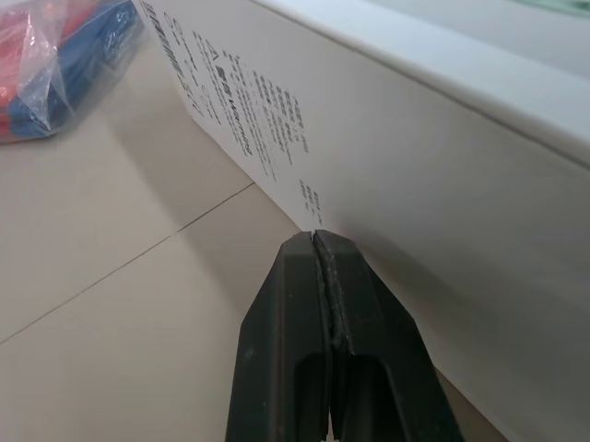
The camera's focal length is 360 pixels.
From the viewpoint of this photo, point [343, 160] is 8 centimeters away.
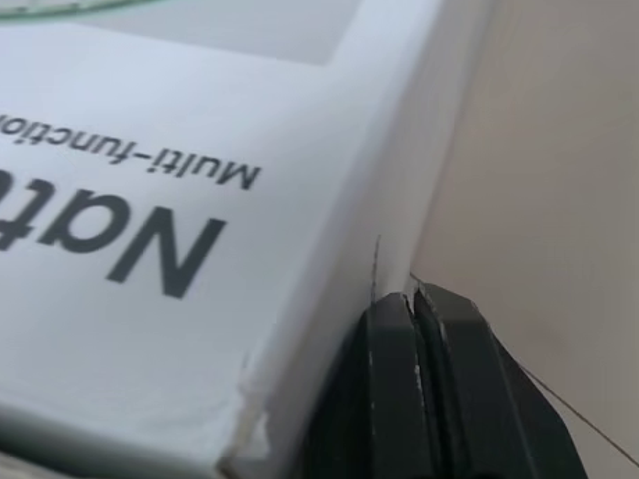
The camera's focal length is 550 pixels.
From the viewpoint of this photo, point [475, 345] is 7 centimeters away.
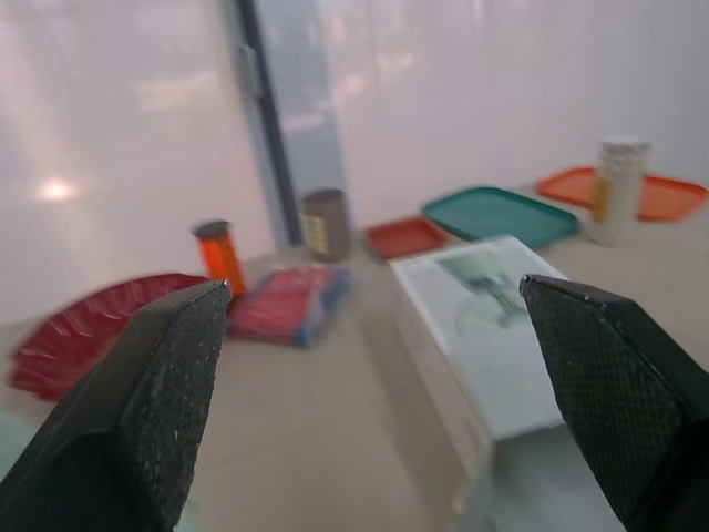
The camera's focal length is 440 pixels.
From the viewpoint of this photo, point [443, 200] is 90 centimeters away.
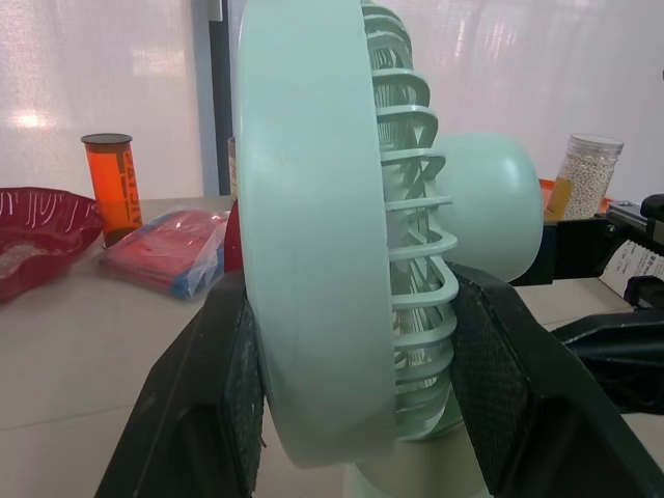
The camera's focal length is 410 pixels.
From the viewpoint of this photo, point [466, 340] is 8 centimeters away.
